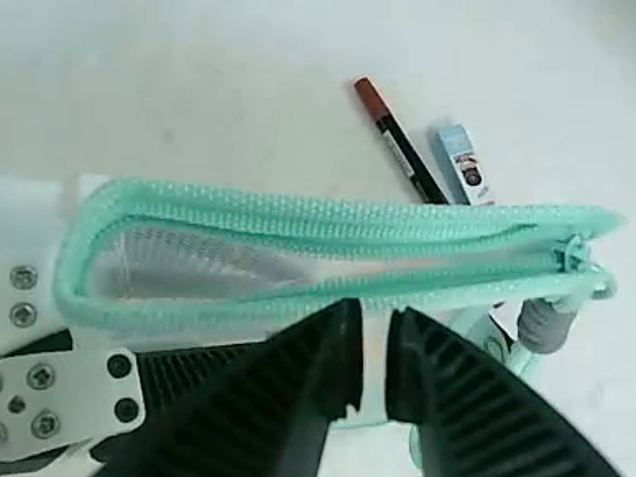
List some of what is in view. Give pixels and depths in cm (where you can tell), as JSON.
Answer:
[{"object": "brown-capped pen", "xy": [393, 138], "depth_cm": 38.3}, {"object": "small blue eraser", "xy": [462, 158], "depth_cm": 38.1}, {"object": "mint-green pouch", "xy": [334, 240]}]

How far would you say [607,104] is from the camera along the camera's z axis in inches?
16.39

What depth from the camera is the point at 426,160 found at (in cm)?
39.1

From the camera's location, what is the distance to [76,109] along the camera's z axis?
0.374 metres

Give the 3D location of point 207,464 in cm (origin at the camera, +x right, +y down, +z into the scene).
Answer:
(-1.4, 2.8, 9.7)

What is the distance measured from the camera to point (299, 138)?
38.5 cm

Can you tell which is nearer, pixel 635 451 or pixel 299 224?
pixel 299 224

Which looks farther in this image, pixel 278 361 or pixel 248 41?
pixel 248 41

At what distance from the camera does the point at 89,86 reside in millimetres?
379

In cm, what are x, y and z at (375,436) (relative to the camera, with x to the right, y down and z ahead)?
(2.7, 9.1, 34.6)

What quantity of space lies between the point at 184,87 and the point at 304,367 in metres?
0.292

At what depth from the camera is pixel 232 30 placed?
15.69 inches

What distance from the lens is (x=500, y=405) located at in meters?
0.105

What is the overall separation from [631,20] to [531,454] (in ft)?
1.355

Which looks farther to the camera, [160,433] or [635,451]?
[635,451]

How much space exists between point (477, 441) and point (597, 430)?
0.294 m

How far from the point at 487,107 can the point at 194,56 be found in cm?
16.0

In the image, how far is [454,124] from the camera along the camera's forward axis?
400 mm
